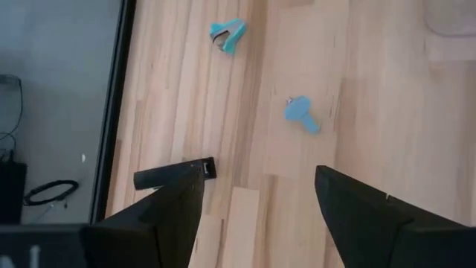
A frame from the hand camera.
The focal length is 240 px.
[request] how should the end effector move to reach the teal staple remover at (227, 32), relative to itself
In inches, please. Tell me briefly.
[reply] 1.2 inches left, 3.1 inches up and 12.2 inches forward to get there.
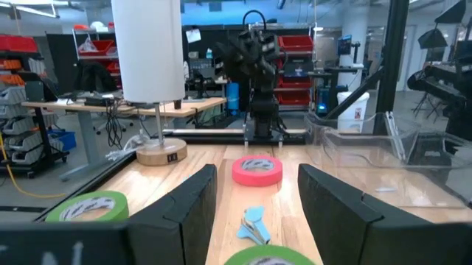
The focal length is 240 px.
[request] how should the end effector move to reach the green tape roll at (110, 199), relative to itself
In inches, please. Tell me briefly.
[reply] 9.6 inches left, 8.0 inches down and 10.6 inches forward to get there.
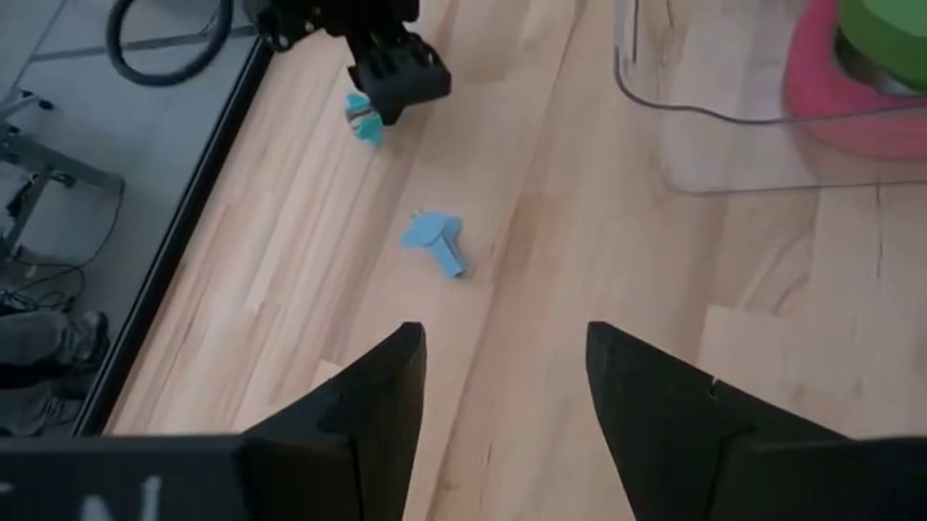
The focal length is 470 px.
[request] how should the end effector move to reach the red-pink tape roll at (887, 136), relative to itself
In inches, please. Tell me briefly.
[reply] 8.7 inches right, 1.4 inches up and 6.7 inches forward to get there.
